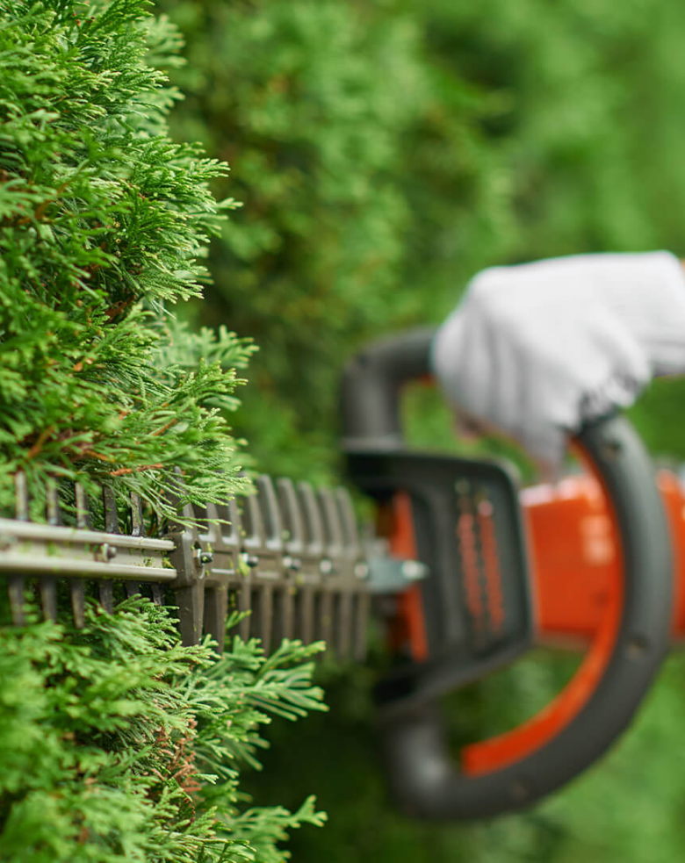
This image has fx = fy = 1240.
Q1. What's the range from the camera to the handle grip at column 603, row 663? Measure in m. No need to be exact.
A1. 0.59 m

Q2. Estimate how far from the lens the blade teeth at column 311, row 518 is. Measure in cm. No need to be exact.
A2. 51 cm

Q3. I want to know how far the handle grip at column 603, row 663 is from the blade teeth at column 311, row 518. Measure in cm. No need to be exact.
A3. 17 cm

